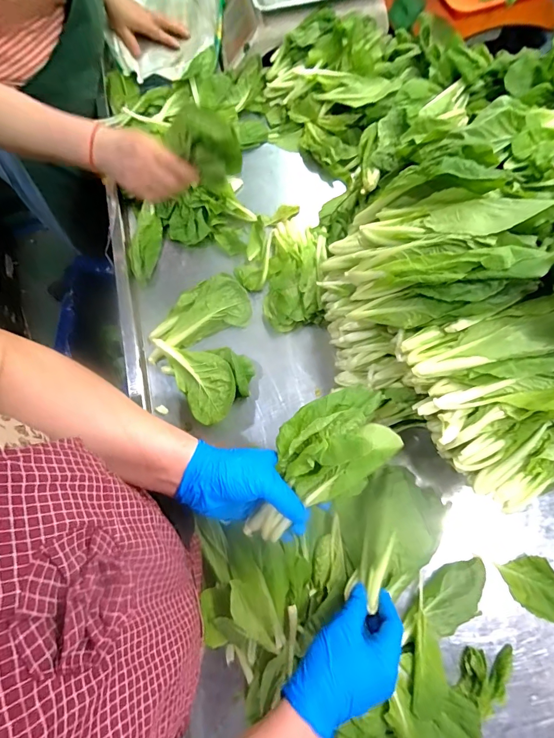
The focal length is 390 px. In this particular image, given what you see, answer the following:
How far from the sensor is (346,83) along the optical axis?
2.156ft

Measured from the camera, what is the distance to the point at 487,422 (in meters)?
0.393

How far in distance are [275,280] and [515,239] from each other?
0.325 metres

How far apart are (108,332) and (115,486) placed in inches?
26.30

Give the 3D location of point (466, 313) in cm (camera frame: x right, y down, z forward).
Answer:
(19.7, -5.8, 40.1)

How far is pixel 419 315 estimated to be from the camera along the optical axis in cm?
42.4

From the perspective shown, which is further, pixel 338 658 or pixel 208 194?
pixel 208 194

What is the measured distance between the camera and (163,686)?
0.891ft

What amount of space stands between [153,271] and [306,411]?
0.371 metres

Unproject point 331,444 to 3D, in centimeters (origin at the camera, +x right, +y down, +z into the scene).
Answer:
(5.4, 7.5, 38.0)

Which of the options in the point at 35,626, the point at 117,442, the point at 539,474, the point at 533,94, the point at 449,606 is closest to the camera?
the point at 35,626

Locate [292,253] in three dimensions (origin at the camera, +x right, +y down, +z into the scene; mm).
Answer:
(24, -179, 598)

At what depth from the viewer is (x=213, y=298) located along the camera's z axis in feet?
1.924

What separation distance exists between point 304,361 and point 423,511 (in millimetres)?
257

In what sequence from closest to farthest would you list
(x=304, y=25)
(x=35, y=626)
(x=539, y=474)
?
(x=35, y=626) < (x=539, y=474) < (x=304, y=25)

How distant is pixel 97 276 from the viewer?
33.61 inches

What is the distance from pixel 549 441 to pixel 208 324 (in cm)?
45.3

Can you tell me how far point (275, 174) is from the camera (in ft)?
2.276

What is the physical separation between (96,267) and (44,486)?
2.431ft

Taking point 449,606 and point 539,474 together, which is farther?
point 449,606

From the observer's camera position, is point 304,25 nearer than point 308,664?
No

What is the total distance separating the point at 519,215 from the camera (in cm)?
36.9

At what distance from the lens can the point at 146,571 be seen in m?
0.291
